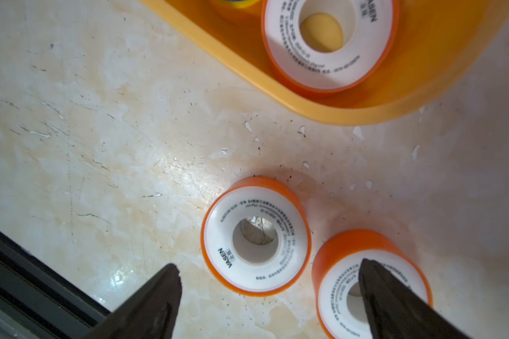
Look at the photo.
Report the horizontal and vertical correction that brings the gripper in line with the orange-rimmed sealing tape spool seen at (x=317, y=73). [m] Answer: 0.025 to the right and 0.080 up
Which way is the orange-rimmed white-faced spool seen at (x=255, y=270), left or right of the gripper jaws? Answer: left
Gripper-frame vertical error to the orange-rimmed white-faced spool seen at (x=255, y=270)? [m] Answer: 0.033 down
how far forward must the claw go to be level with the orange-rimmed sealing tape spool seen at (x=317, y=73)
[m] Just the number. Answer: 0.059
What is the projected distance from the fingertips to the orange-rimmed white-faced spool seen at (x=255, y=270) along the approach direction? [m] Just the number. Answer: 0.026
